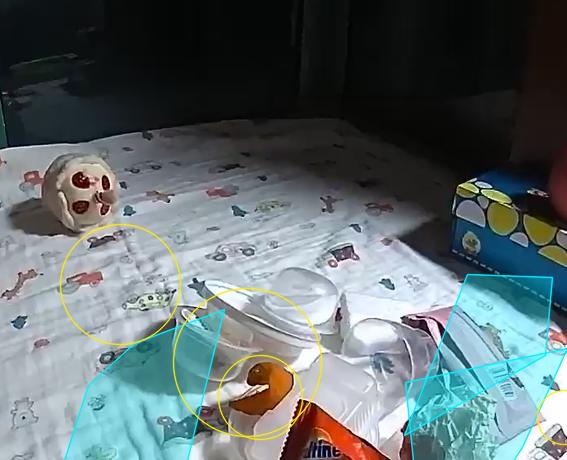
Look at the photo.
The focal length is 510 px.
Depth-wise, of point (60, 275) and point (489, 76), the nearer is point (60, 275).
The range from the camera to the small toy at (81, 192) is 510 millimeters.
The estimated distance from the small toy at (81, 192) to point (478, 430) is 444 millimeters.
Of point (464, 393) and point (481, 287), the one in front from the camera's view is point (464, 393).
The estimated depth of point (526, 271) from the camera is 480 millimeters.
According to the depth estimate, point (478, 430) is 228 millimeters from the camera.
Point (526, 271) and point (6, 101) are 686 millimeters apart.
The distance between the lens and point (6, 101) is 631 millimeters.
